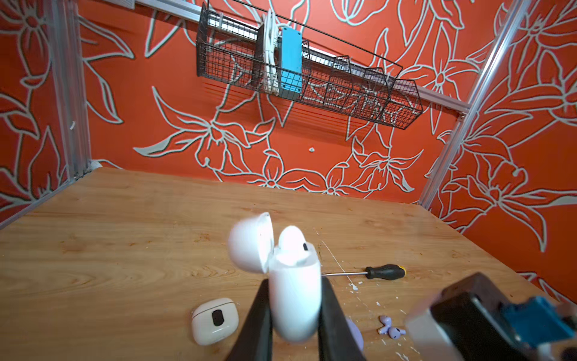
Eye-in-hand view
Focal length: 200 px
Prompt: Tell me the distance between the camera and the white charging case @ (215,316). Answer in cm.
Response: roughly 24.9cm

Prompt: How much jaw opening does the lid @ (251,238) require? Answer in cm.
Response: roughly 2.0cm

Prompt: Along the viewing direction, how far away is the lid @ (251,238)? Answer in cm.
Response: roughly 8.4cm

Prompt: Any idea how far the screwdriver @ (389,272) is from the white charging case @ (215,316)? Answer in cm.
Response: roughly 32.9cm

